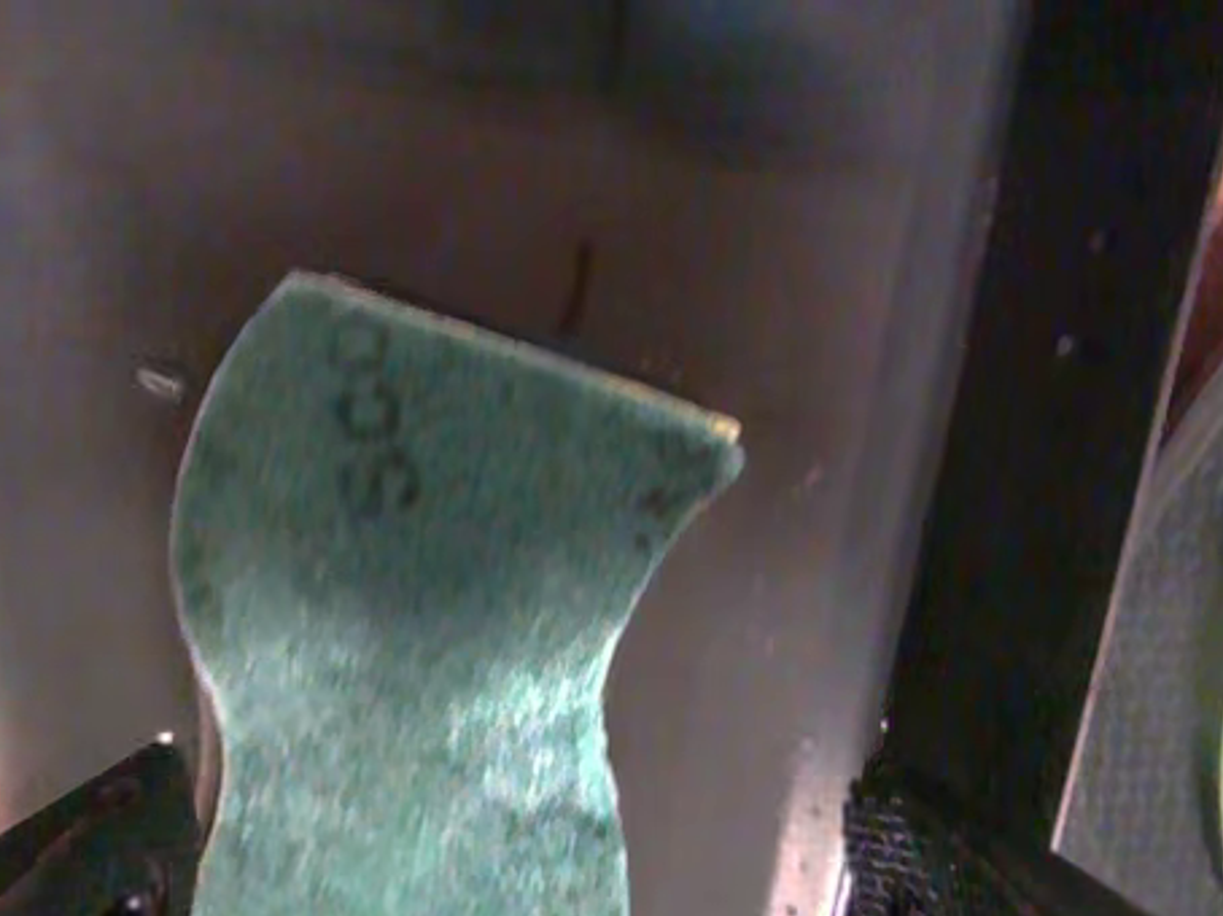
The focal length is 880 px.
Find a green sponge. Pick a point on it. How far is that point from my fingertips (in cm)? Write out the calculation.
Where the fingertips would meet: pixel (513, 796), depth ≈ 9.5 cm
Green sponge: pixel (443, 488), depth ≈ 11.2 cm
Forward = object depth − fingertip depth = 11.2 − 9.5 = 1.7 cm
Right of the fingertips ≈ -0.9 cm
Down from the fingertips ≈ -3.3 cm
Total distance = √(forward² + right² + down²) = √(1.7² + (-0.9)² + (-3.3)²) = 3.8 cm
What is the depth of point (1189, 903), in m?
0.18
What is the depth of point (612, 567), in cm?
11.9
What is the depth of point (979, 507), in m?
0.14
